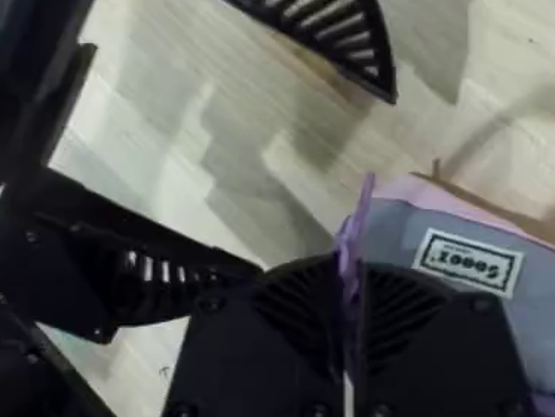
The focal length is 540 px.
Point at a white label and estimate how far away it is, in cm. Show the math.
Pixel: (471, 263)
Edges: (420, 244), (517, 277)
Apparent span = √((517 - 420)² + (277 - 244)²) = 102 px
Real span ≈ 3.8 cm
Depth = focal length × real span / apparent span = 540 × 3.8 / 102 = 20.1 cm
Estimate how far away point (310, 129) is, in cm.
29.2
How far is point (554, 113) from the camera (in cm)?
24.2
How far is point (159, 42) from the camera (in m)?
0.324
